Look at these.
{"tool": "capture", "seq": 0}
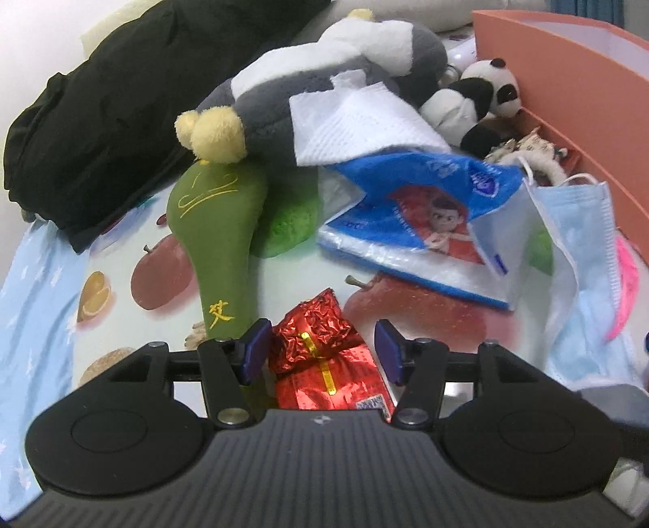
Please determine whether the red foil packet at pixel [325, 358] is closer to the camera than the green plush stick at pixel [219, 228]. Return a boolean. true
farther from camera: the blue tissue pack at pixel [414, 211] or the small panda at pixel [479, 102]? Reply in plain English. Checking the blue tissue pack at pixel [414, 211] against the small panda at pixel [479, 102], the farther from the camera turns out to be the small panda.
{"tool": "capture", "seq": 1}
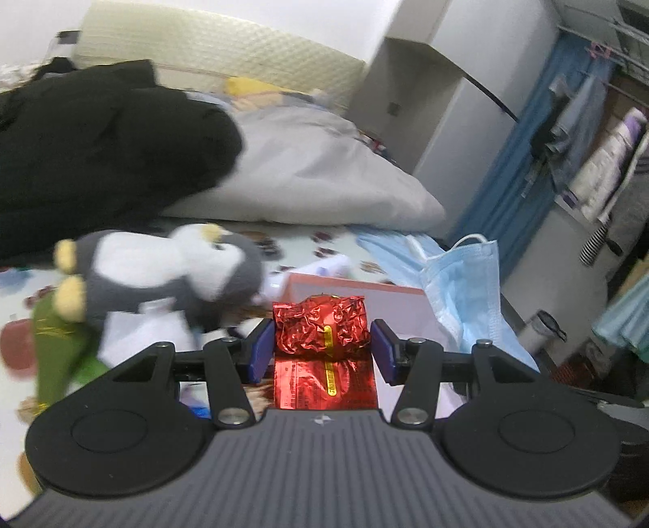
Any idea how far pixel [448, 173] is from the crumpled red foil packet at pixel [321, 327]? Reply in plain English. Pixel [448, 173] and the crumpled red foil packet at pixel [321, 327] are 215.2 cm apart.
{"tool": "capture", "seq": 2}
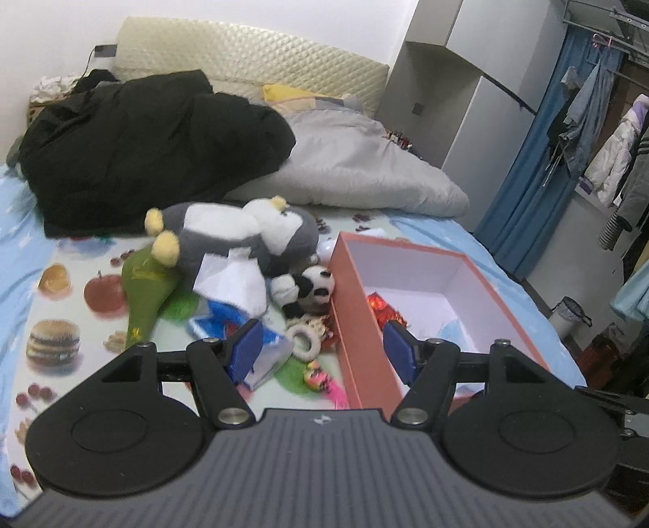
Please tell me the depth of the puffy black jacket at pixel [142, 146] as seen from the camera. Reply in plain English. The distance from the camera to the puffy black jacket at pixel [142, 146] comes out to 52.1 cm.
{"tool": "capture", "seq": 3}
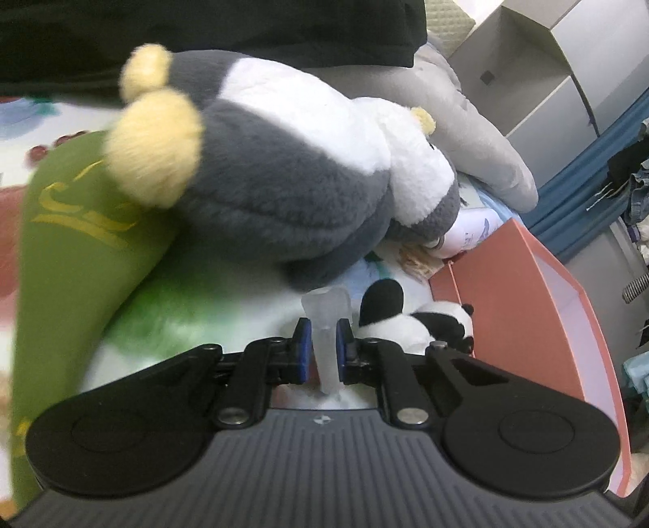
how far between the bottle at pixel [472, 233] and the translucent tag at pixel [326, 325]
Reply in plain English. The actual distance between the bottle at pixel [472, 233] and the translucent tag at pixel [326, 325] is close to 28.1 cm.
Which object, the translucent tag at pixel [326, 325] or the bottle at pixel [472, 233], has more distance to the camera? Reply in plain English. Between the translucent tag at pixel [326, 325] and the bottle at pixel [472, 233], the more distant from the lens is the bottle.
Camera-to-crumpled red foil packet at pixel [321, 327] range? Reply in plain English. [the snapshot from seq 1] The crumpled red foil packet at pixel [321, 327] sits 14.9 cm from the camera.
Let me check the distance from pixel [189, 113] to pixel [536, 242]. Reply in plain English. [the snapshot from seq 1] The estimated distance from pixel [536, 242] to pixel [189, 113] is 240.3 cm.
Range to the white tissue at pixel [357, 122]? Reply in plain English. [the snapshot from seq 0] The distance from the camera to the white tissue at pixel [357, 122] comes out to 18.9 cm.
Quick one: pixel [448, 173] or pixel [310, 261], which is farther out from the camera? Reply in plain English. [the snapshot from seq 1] In terms of distance to the camera, between pixel [310, 261] and pixel [448, 173] the larger belongs to pixel [448, 173].
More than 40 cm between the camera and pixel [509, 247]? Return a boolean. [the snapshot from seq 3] false
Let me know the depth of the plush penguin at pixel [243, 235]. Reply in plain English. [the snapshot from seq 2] From the look of it, the plush penguin at pixel [243, 235] is 49.5 cm from the camera.
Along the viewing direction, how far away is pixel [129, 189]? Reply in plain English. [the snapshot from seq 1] The distance from the camera to pixel [129, 189] comes out to 42.2 cm.
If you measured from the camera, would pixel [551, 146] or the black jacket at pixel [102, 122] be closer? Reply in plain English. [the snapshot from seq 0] Of pixel [551, 146] and the black jacket at pixel [102, 122], the one in front from the camera's view is pixel [551, 146].
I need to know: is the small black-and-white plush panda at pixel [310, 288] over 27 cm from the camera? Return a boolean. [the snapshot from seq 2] true
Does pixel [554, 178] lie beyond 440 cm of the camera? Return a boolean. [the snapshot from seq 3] false
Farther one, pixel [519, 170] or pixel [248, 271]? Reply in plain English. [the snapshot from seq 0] Measured from the camera, the farther of pixel [519, 170] and pixel [248, 271] is pixel [248, 271].
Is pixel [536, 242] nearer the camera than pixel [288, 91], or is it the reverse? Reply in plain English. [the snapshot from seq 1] Depth-wise, of pixel [536, 242] and pixel [288, 91], the nearer is pixel [288, 91].
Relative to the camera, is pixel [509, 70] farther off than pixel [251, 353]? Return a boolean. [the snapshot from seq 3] true
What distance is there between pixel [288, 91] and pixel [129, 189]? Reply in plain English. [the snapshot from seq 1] Straight-line distance, pixel [288, 91] to pixel [129, 189]: 111.7 cm.
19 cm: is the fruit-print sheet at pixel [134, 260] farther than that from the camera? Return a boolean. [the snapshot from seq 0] true
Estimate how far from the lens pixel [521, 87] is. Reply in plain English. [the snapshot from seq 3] The z-distance from the camera to pixel [521, 87] is 142.0 cm.
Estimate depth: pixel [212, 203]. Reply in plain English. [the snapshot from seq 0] The camera sees pixel [212, 203] at a depth of 22.0 cm.
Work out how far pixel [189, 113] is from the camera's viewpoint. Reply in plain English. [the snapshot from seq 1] Seen from the camera, pixel [189, 113] lies at a depth of 46.6 cm.
